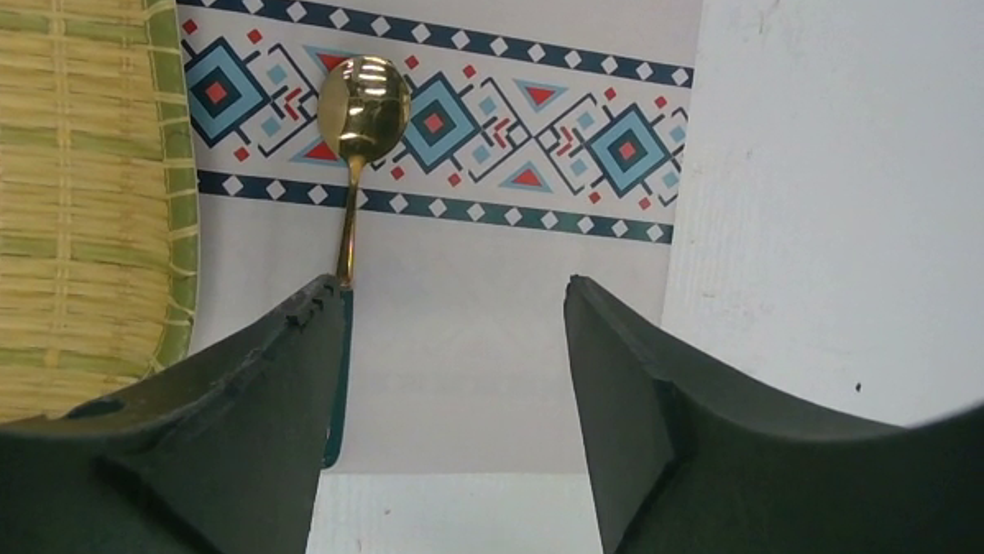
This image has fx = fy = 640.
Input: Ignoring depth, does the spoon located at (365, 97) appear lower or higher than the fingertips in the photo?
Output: Higher
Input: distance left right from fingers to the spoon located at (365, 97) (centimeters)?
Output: Left by 3.8 centimeters
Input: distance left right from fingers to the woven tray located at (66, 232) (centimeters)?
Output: Left by 16.1 centimeters
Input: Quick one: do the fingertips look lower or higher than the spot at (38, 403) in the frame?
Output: Higher
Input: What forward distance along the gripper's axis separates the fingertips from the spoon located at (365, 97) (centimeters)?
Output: 12.2 centimeters
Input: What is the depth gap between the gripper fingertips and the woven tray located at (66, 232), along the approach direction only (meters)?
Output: 0.078 meters
